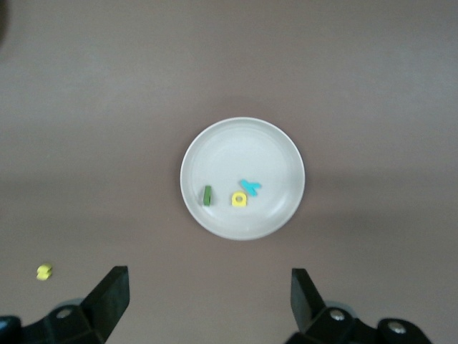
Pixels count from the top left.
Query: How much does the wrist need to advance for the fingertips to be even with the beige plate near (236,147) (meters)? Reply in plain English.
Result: The along-axis distance from the fingertips to the beige plate near (236,147) works out to 0.294 m.
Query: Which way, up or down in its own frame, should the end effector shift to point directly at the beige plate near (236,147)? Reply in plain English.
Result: To aim directly at the beige plate near (236,147), the end effector must shift, in its own frame, up.
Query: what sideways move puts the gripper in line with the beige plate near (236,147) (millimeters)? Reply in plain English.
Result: Laterally, the beige plate near (236,147) lies away from the gripper tips by 23 mm right.
